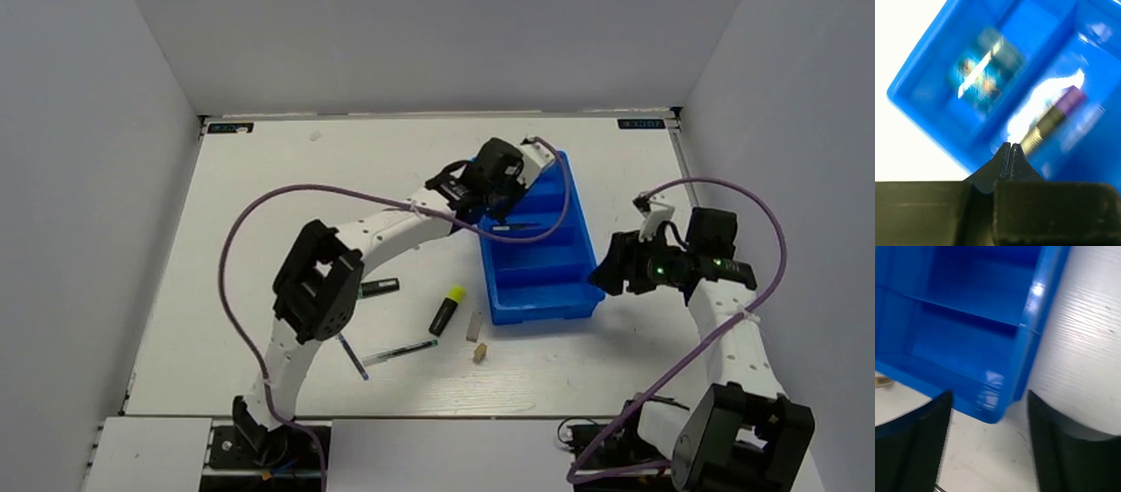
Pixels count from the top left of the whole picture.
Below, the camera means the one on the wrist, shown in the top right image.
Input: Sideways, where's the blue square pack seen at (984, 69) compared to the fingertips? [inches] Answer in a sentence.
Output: The left/right displacement of the blue square pack seen at (984, 69) relative to the tool tip is 1.1 inches to the left.
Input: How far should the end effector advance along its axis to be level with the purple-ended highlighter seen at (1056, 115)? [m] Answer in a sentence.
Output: For the fingertips to be even with the purple-ended highlighter seen at (1056, 115), the arm must advance 0.066 metres.
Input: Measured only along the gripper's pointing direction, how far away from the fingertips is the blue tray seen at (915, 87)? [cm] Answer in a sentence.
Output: The approach-axis offset between the TCP and the blue tray seen at (915, 87) is 7.5 centimetres.
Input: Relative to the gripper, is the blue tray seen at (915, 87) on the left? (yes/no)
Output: Yes
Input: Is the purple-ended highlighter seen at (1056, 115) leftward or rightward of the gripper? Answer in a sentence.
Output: In this image, the purple-ended highlighter seen at (1056, 115) sits on the gripper's right.
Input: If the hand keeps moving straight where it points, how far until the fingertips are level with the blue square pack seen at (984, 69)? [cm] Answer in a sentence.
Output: For the fingertips to be even with the blue square pack seen at (984, 69), the arm must advance 7.6 centimetres.
